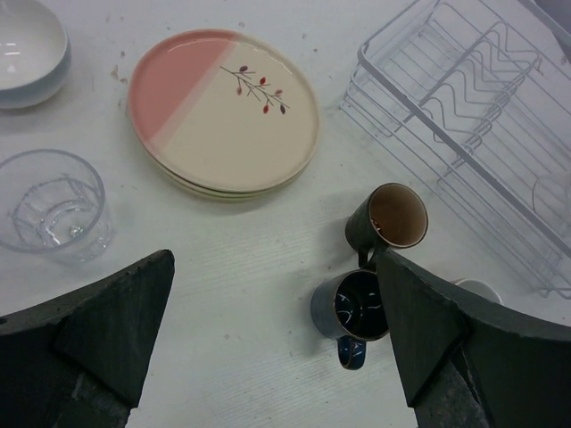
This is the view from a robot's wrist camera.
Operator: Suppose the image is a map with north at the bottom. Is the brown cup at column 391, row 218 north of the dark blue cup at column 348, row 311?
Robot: no
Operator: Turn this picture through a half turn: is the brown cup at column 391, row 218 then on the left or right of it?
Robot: left
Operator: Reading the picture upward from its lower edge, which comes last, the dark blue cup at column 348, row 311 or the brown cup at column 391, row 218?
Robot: the brown cup
